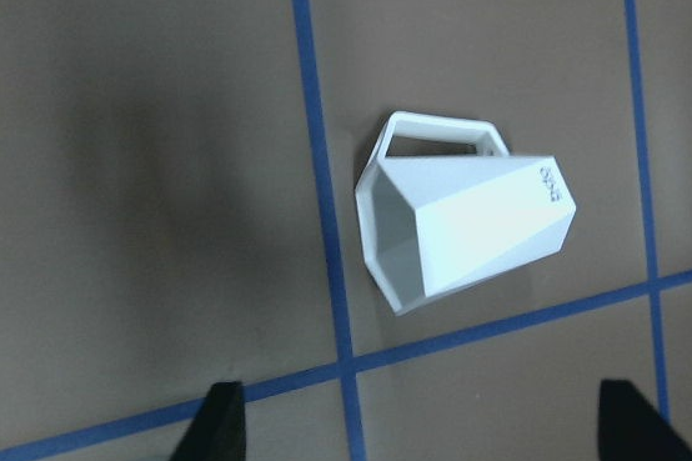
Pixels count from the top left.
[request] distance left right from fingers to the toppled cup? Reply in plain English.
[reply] 0.031 meters to the right.
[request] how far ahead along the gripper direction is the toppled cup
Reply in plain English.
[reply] Still 0.139 meters.
